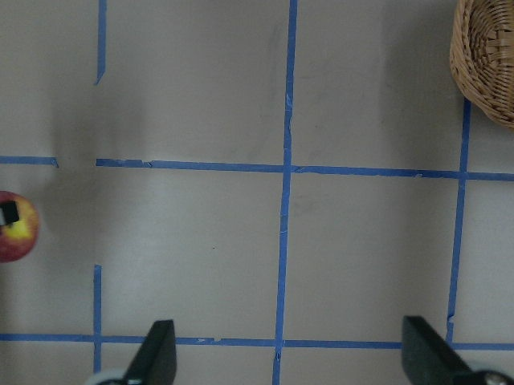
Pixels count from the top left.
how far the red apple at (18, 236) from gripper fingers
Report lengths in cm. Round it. About 37 cm
